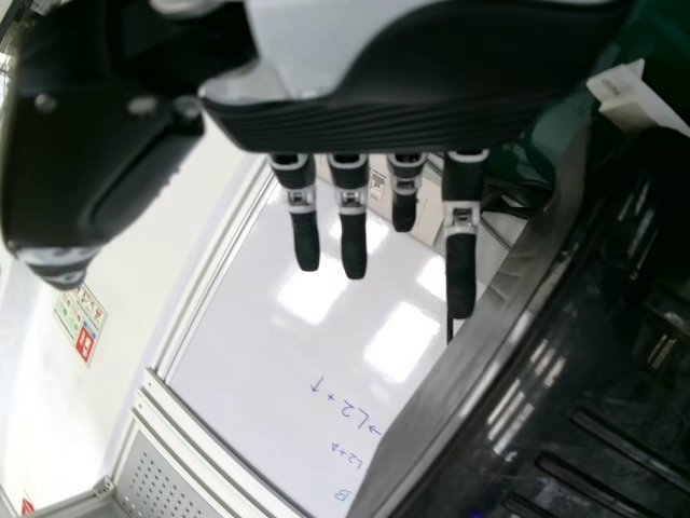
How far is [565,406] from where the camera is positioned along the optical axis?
6.7 cm

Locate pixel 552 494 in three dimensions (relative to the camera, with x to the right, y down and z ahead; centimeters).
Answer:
(3.5, 4.5, 6.6)

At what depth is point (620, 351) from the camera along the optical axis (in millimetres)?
64

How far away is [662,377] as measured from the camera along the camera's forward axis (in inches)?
2.37

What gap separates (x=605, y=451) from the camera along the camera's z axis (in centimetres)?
6.3

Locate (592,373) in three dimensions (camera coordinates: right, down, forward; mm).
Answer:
(41, 21, 66)

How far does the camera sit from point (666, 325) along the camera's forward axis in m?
0.06

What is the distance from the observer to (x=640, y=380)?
62 mm

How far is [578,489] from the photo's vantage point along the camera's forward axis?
2.51 inches

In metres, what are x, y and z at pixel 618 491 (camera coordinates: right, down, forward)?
(0.047, 0.044, 0.061)

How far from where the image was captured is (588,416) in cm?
6.5

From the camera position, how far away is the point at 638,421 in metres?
0.06
